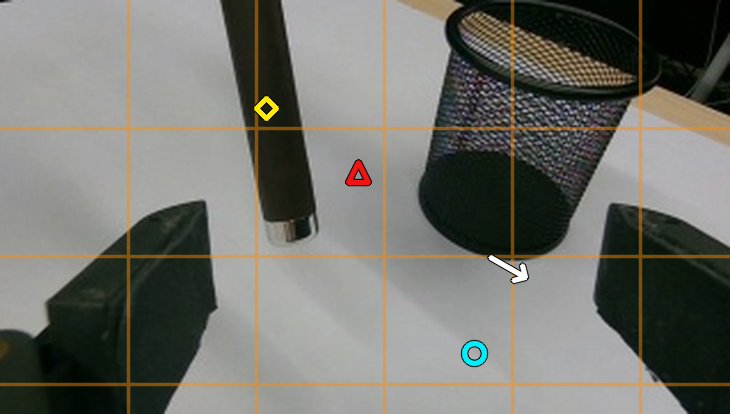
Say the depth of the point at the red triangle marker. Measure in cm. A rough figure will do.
29 cm.
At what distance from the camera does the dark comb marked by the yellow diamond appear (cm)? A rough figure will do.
15 cm.
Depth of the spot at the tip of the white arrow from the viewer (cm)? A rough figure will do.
24 cm.
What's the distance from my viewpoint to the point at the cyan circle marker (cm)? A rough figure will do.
21 cm.
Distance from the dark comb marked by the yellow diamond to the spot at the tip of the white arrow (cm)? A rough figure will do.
15 cm.
